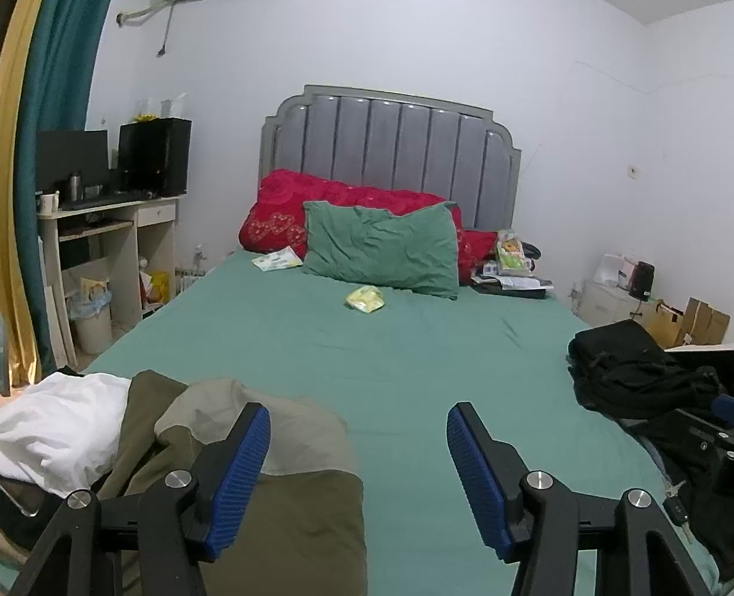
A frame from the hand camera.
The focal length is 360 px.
Now find how far the spot at column 549, row 153 is from the spot at column 434, row 144. In metres, please.
Answer:
0.718
What's the 3D distance the spot at column 304, row 344 to the spot at column 461, row 312? In metres, please.
Answer:
0.553
Is the spot at column 461, row 312 out past 2 m from the camera?
Answer:
no
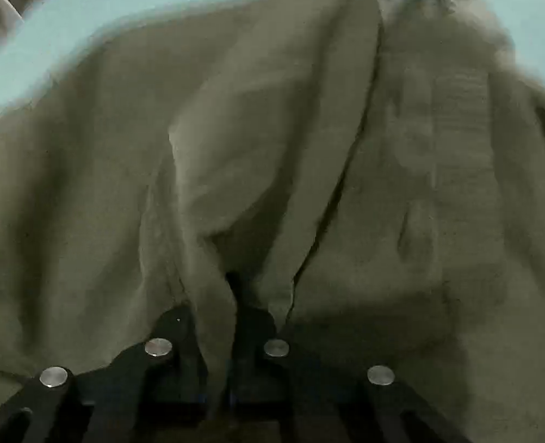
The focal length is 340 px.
Now find how far the spot at column 124, row 11 is from the spot at column 39, row 85. In metres, please.
Answer:
0.149
What's the 3D distance the spot at column 98, row 34 to the spot at column 53, row 11? In metres, please.
Answer:
0.329
Is the spot at column 39, row 85 out past 0.1 m from the camera?
Answer:
yes
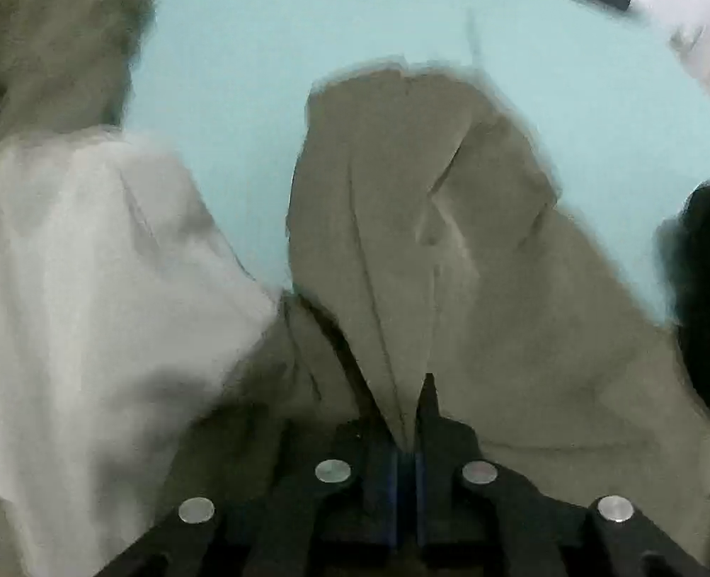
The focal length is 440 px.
Now find how far the spot at column 169, row 141 is from the spot at column 390, row 375. In metres, please.
Answer:
0.168
What's the 3D distance the spot at column 539, row 303 to the spot at column 693, row 106? In metres, please.
Answer:
0.463
Is the spot at column 333, row 160 out past 0.06 m from the camera?
Answer:
yes
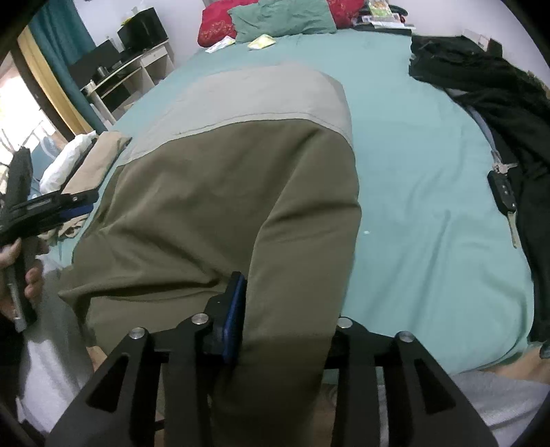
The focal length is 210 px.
Now find how far the spot at column 404, row 257 is from the spot at column 289, row 314. In metres, please.
Answer:
0.116
What's the 3D distance the spot at column 117, row 248 to the spot at column 204, row 192? In metres, please.
Answer:
0.107
Is the spot at column 289, row 314 out past 0.03 m from the camera?
Answer:
yes
